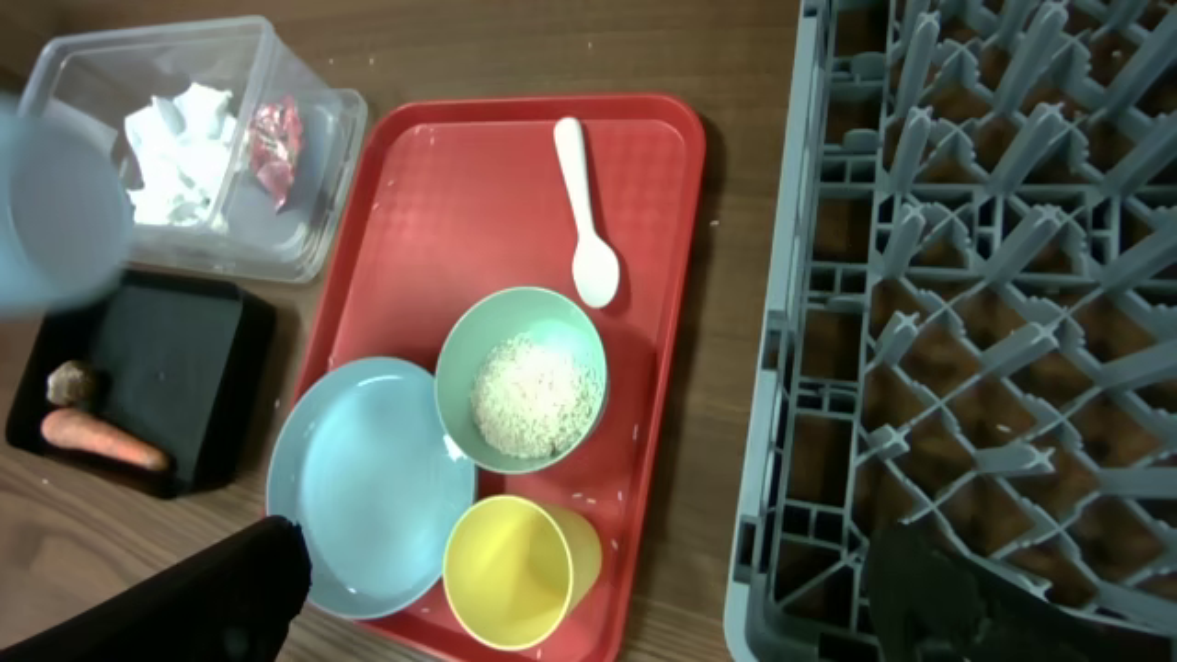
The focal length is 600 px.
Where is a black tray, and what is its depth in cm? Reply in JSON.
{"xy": [159, 359], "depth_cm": 56.2}
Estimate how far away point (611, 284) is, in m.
0.411
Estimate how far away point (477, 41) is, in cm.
52.3
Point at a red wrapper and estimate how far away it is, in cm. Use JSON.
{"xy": [276, 136], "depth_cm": 48.1}
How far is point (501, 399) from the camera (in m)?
0.408
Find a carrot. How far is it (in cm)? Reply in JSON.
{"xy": [102, 438], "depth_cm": 52.2}
